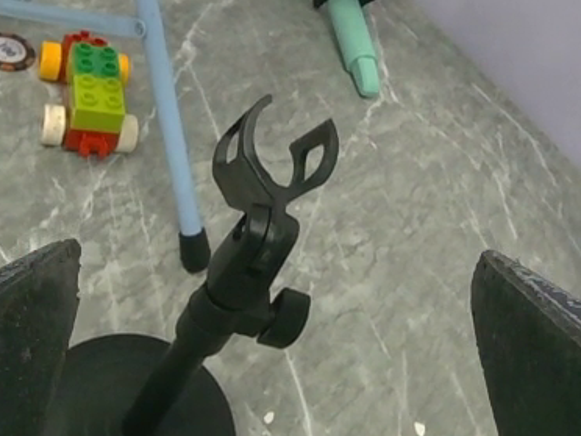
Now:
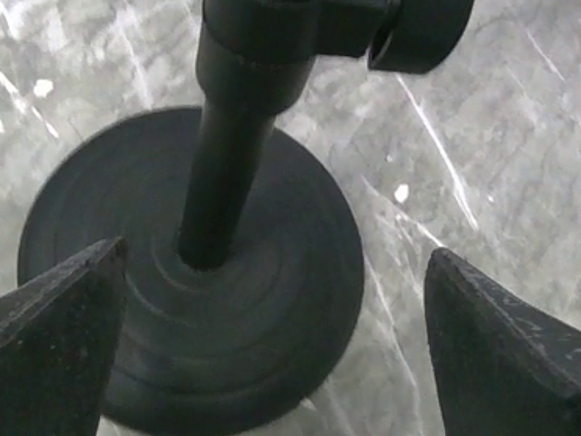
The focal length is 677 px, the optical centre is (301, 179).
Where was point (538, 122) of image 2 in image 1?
[367, 385]
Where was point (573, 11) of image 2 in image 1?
[405, 313]
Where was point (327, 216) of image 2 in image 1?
[217, 423]
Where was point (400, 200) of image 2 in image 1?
[267, 422]
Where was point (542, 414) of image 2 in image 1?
on the gripper
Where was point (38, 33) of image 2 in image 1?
hidden
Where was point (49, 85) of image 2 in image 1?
hidden
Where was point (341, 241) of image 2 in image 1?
out of view
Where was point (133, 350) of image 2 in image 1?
out of view
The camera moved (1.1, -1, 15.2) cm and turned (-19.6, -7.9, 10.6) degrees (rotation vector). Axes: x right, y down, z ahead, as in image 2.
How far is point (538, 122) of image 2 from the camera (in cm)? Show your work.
Same point in image 1: (367, 385)
Lens distortion: small
Corrected for the turn = (367, 385) rotated by (19.6, 7.9, -10.6) degrees = (474, 126)
Disparity in x = 474 - 538 = -64 px
Pixels from centre = 474 - 301 = 173 px
Depth = (focal length · move right - pixels from centre · move ahead) / disparity = (677 · 1.1 - 173 · 15.2) / (-64) = (744.7 - 2629.6) / (-64) = -1884.9 / (-64) = 29.5 cm
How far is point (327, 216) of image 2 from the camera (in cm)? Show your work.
Same point in image 1: (217, 423)
Lens distortion: small
Corrected for the turn = (217, 423) rotated by (19.6, 7.9, -10.6) degrees = (336, 184)
Disparity in y = 184 - 216 = -32 px
Pixels from centre = 184 - 179 = 5 px
Depth = (focal length · move down - pixels from centre · move ahead) / disparity = (677 · (-1) - 5 · 15.2) / (-32) = (-677 - 76) / (-32) = -753 / (-32) = 23.5 cm
